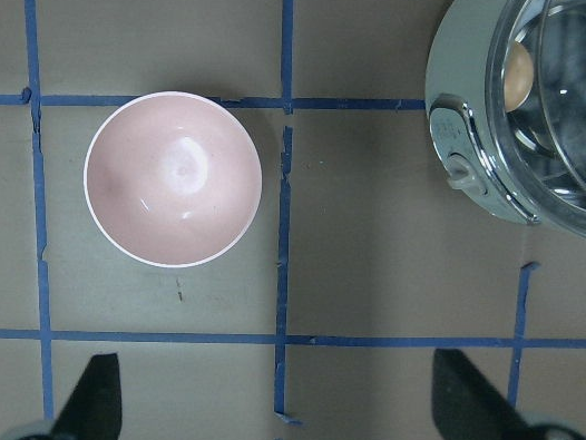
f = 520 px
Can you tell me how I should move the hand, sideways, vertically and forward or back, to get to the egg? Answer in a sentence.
Relative to the jaws and in their own frame, the egg is 21.4 cm right, 12.1 cm up and 26.6 cm forward.

